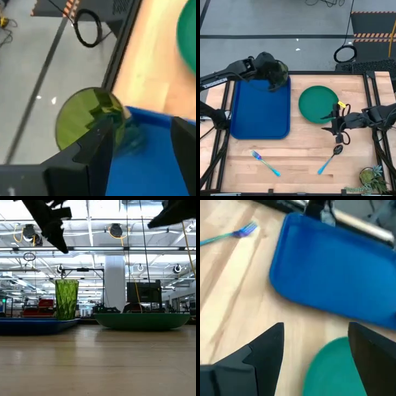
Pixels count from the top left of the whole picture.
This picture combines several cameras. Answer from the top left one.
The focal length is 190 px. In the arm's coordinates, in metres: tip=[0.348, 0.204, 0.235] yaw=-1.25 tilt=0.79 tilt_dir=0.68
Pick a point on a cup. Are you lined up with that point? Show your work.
Cup: at (89, 117)
Where the gripper would land if lowered straight down: (178, 155)
Offset right in the picture ≈ -0.082 m
Offset up in the picture ≈ 0.035 m
Picture right, in the arm's axes = (cos(yaw), sin(yaw)) = (cos(-1.25), sin(-1.25)) = (0.315, -0.949)
Picture up, in the arm's axes = (-sin(yaw), cos(yaw)) = (0.949, 0.315)
Move = offset right · picture right + offset up · picture up = -0.082 · (0.315, -0.949) + 0.035 · (0.949, 0.315) = (0.007, 0.089) m
New position = tip + move = (0.348, 0.204) + (0.007, 0.089) = (0.355, 0.293) m
Length of the move = √(0.007² + 0.089²) = 0.089 m
Lined up (within 0.02 m)? 0.089 ≥ 0.02, so no
